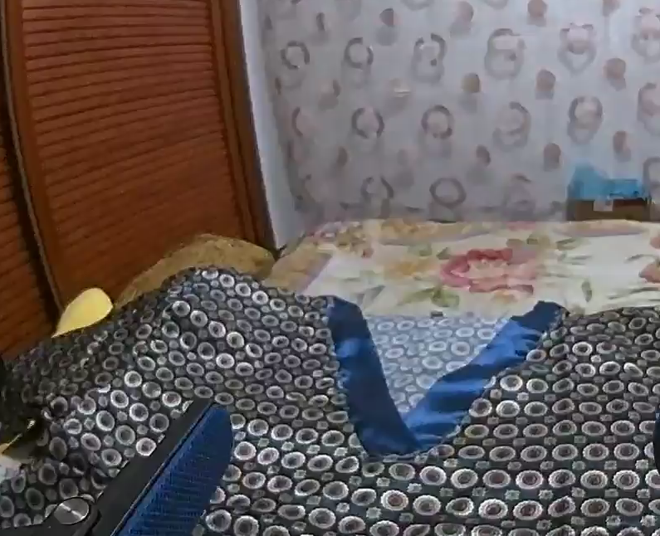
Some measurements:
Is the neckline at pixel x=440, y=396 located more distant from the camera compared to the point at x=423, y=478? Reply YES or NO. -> YES.
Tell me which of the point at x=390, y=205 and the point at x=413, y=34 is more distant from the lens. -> The point at x=390, y=205, it's more distant.
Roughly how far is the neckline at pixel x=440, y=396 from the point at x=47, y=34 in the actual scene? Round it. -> About 99 cm apart.
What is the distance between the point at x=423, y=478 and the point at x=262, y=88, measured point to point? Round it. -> 234 cm
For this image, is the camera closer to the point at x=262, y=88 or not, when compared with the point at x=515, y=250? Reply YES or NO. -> NO.
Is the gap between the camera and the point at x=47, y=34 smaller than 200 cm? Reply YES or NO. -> YES.
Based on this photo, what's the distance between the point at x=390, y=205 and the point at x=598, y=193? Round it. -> About 94 cm.
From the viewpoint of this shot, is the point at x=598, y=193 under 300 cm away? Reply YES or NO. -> YES.
